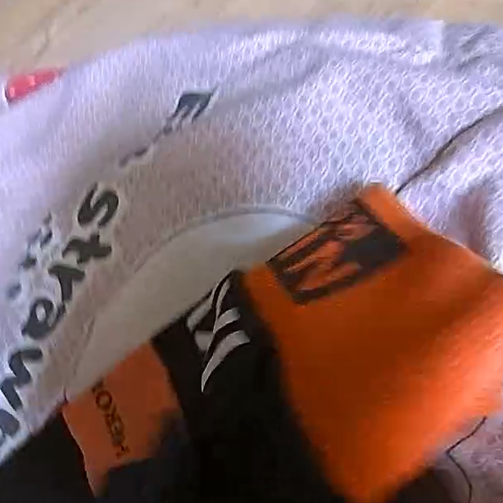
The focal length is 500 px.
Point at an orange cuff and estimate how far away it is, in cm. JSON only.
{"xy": [386, 354], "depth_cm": 10.2}
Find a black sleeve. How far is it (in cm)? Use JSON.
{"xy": [246, 501], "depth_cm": 10.6}
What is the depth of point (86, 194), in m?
0.19
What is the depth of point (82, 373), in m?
0.16
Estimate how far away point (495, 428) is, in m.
0.10
